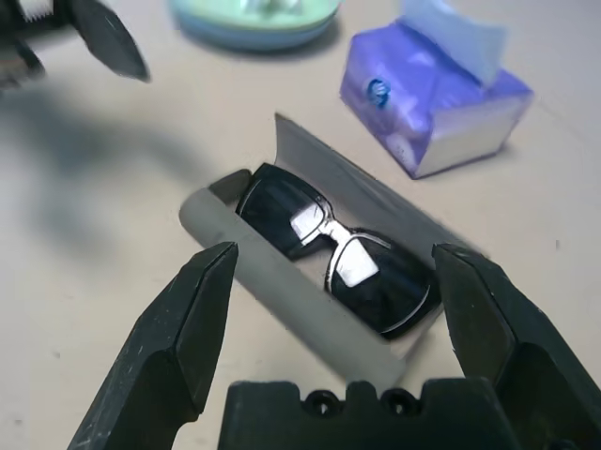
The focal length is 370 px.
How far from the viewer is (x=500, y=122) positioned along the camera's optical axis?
0.931ft

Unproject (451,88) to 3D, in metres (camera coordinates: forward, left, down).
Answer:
(0.260, -0.109, -0.097)

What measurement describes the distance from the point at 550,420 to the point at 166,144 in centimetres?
27.0

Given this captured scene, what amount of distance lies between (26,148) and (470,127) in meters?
0.317

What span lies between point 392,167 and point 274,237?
0.125 meters

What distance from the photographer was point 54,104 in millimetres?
286

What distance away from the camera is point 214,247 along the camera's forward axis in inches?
4.55

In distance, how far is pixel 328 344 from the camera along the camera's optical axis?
0.185m

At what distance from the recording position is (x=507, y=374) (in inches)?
3.14

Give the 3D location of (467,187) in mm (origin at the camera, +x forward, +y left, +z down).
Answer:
(290, -134, -29)

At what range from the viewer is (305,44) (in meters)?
0.396

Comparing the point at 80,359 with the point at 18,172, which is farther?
the point at 18,172

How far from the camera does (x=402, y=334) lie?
0.190 meters

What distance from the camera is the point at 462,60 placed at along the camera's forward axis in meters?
0.258

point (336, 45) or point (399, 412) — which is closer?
point (399, 412)

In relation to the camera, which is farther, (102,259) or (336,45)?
(336,45)

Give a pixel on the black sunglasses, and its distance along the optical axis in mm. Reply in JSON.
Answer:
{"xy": [338, 258], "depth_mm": 213}

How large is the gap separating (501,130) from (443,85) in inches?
2.81
